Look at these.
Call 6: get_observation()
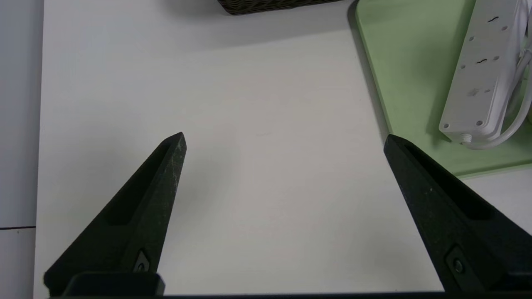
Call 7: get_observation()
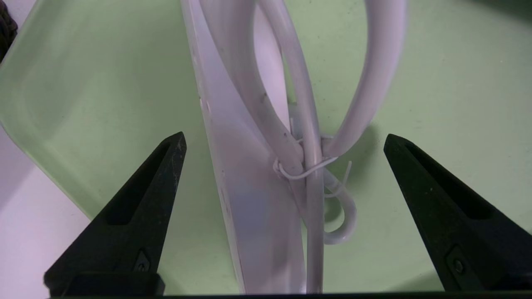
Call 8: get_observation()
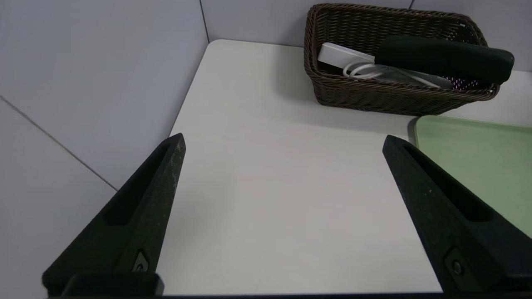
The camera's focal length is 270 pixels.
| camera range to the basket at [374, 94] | 17.0 inches |
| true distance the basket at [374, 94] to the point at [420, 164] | 14.3 inches |
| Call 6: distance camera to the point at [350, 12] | 14.7 inches |
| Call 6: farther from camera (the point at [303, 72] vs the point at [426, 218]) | the point at [303, 72] |
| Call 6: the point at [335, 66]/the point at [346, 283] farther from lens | the point at [335, 66] |
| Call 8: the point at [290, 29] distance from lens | 22.2 inches |
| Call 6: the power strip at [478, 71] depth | 12.0 inches |
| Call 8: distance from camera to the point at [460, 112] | 19.6 inches |
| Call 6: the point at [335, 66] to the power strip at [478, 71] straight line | 6.3 inches |
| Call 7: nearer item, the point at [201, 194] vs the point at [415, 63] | the point at [415, 63] |
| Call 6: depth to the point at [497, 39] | 12.0 inches |
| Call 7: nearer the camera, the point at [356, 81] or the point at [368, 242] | the point at [356, 81] |
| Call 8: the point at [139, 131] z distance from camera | 15.6 inches |
